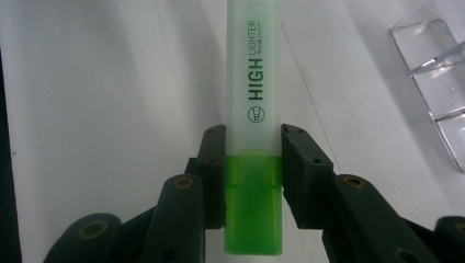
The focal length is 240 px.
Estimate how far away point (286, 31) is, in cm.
18.9
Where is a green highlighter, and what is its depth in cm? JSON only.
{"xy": [253, 229], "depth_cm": 8.4}
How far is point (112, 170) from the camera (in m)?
0.150
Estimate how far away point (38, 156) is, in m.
0.148
